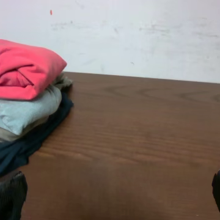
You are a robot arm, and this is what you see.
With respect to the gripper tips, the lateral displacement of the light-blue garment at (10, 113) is 14.6 cm to the left.
